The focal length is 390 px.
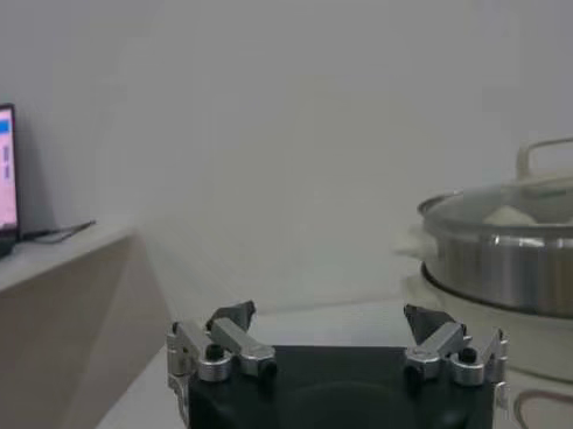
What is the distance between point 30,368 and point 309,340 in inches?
25.42

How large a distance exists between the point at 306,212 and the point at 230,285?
210 millimetres

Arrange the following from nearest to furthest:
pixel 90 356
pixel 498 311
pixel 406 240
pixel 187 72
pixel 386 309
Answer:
1. pixel 498 311
2. pixel 406 240
3. pixel 386 309
4. pixel 187 72
5. pixel 90 356

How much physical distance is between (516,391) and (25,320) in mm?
917

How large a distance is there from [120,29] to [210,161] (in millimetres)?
292

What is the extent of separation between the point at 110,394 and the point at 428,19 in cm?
98.2

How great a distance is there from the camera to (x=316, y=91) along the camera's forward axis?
700mm

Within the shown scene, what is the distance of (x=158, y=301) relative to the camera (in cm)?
80.0

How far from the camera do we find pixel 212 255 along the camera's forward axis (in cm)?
76.9

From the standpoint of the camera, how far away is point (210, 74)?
722 mm

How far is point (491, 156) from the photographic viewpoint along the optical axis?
671 millimetres

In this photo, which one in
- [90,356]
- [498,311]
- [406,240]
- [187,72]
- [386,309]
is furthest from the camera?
[90,356]

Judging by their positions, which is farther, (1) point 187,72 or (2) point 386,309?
(1) point 187,72

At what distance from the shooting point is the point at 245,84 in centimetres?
71.6

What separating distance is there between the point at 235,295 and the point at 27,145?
50.5 centimetres

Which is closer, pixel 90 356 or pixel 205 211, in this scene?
pixel 205 211

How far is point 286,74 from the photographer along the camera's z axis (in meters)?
0.703

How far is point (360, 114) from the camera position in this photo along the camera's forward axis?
0.695 metres

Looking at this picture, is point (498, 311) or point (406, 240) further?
point (406, 240)

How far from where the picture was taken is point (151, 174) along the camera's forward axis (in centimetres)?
76.4

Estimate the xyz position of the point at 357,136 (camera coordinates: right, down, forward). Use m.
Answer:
(0.132, -0.143, 0.701)

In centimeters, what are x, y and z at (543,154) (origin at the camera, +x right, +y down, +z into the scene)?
(46.5, -10.9, 65.8)

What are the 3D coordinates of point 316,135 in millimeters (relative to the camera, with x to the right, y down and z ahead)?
(57, -146, 711)
